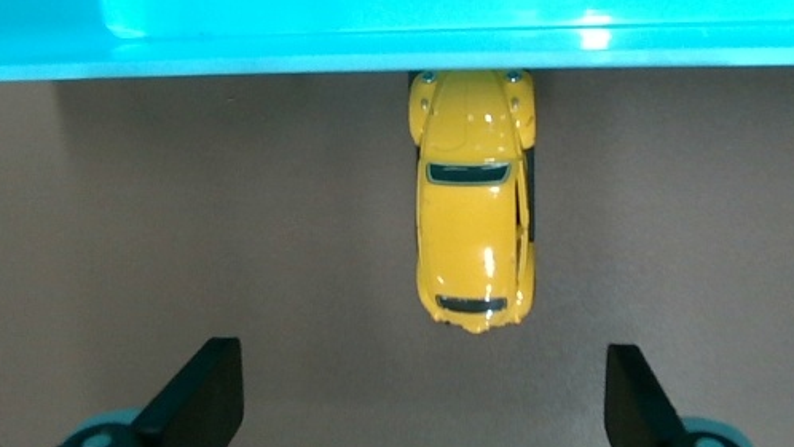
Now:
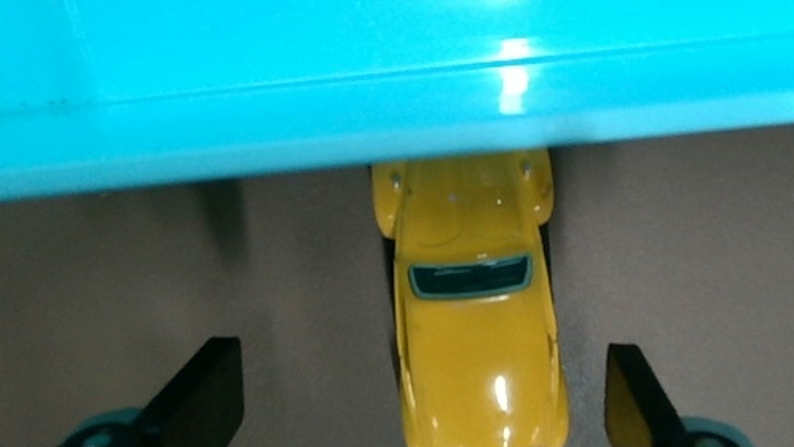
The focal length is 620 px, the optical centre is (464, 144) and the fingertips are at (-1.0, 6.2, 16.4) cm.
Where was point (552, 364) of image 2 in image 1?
[521, 239]
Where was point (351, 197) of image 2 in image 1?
[396, 118]
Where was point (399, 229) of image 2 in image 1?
[424, 138]
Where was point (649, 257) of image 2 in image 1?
[612, 182]
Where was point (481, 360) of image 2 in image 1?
[469, 229]
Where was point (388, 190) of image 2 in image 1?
[418, 111]
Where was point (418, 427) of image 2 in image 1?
[423, 268]
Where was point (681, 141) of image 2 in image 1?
[643, 96]
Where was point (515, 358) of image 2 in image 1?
[493, 230]
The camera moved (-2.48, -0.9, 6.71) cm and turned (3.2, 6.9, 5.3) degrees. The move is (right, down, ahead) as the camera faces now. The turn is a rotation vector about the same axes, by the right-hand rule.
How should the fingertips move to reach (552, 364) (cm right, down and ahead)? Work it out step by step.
Same point in image 1: (521, 239)
Lens distortion: small
With the camera's turn undone = (521, 239) rotated by (-3.2, -6.9, -5.3) degrees = (457, 272)
Parallax in x = 457 - 552 = -95 px
Pixels from centre = 457 - 464 = -7 px
Depth = (focal length * move right - pixels from centre * move ahead) / parallax = (620 * (-2.48) - (-7) * 6.71) / (-95) = (-1537.6 - (-46.97)) / (-95) = -1490.63 / (-95) = 15.7 cm
Right of the camera = (x - centre x) * depth / focal length = (552 - 464) * 15.7 / 620 = 2.2 cm
Down from the camera = (y - centre y) * depth / focal length = (364 - 144) * 15.7 / 620 = 5.6 cm
Offset = (right, down, depth) - fingertips = (2.2, 5.6, 15.7) - (-1.0, 6.2, 16.4) = (3.2, -0.6, -0.7) cm
Would closing now pinch that exact spot? maybe
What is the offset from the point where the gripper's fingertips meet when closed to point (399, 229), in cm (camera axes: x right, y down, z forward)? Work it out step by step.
Same point in image 1: (424, 138)
Lens distortion: small
With the camera's turn undone = (424, 138) rotated by (-3.2, -6.9, -5.3) degrees = (349, 180)
Parallax in x = 349 - 399 = -50 px
Pixels from centre = 349 - 464 = -115 px
Depth = (focal length * move right - pixels from centre * move ahead) / parallax = (620 * (-2.48) - (-115) * 6.71) / (-50) = (-1537.6 - (-771.65)) / (-50) = -765.95 / (-50) = 15.3 cm
Right of the camera = (x - centre x) * depth / focal length = (399 - 464) * 15.3 / 620 = -1.6 cm
Down from the camera = (y - centre y) * depth / focal length = (229 - 144) * 15.3 / 620 = 2.1 cm
Offset = (right, down, depth) - fingertips = (-1.6, 2.1, 15.3) - (-1.0, 6.2, 16.4) = (-0.6, -4.1, -1.1) cm
Would closing now pinch that exact spot? no
